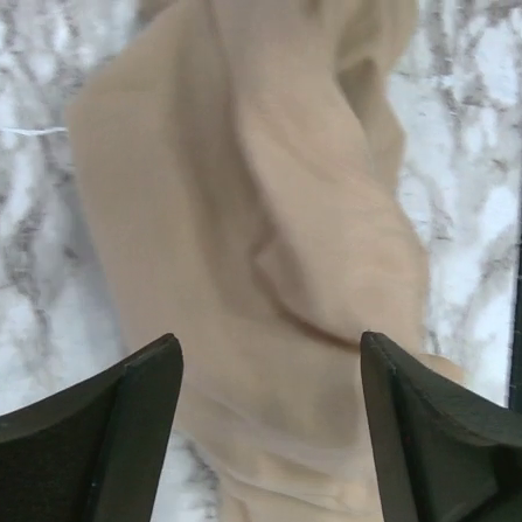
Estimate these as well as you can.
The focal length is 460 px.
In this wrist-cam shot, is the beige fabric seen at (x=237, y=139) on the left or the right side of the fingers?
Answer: Left
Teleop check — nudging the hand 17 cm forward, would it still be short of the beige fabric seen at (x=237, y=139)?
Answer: No
